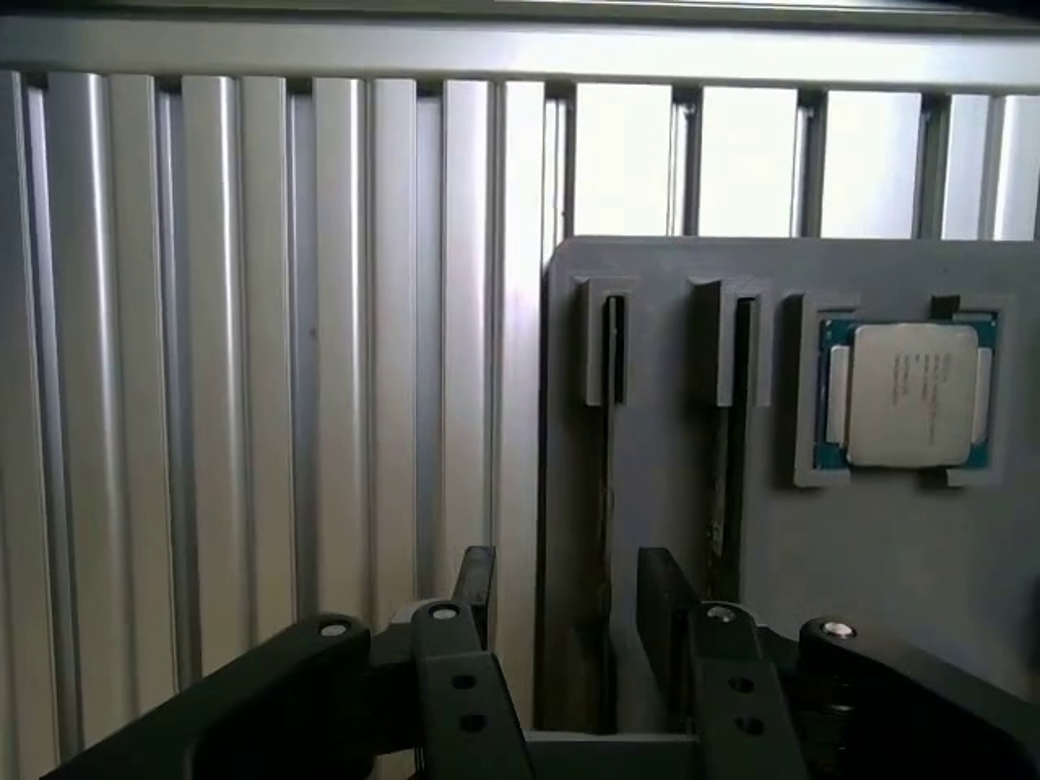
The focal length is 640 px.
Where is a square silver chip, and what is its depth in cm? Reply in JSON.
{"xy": [915, 369], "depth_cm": 18.5}
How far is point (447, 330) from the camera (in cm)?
20.7
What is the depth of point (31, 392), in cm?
20.7
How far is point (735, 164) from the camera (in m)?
0.202
